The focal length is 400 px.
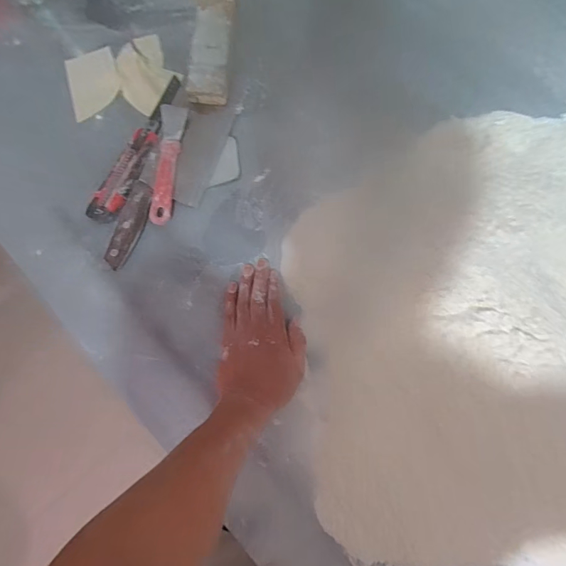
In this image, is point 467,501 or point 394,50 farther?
point 394,50

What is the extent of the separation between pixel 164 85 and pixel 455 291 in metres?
0.490

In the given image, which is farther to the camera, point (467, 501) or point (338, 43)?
point (338, 43)

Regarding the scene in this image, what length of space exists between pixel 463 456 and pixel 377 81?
1.675ft

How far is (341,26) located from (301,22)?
0.198 feet

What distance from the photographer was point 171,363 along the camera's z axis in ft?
1.781

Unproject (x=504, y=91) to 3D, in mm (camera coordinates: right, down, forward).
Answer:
(313, -271, 571)

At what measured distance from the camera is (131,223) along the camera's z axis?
54.6 cm

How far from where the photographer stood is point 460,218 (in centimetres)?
49.7

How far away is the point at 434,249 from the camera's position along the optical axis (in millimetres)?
492

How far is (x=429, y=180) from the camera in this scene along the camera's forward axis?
528mm

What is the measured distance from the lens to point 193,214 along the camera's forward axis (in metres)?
0.553

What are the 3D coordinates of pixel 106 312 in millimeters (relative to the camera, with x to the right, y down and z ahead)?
(-240, 40, 549)

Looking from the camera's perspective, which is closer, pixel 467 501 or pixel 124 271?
pixel 467 501

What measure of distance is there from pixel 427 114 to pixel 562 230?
235 millimetres

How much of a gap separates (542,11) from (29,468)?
74.64 inches

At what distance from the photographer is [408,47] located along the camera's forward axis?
0.590 metres

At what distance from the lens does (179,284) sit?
1.809 feet

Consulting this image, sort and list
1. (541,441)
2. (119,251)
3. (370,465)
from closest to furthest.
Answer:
(541,441), (370,465), (119,251)

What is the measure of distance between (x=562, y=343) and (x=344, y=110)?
0.404 meters

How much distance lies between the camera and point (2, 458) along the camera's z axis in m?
1.435

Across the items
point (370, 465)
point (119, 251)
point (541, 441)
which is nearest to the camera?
point (541, 441)

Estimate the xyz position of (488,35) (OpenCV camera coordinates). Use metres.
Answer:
(0.291, -0.352, 0.573)
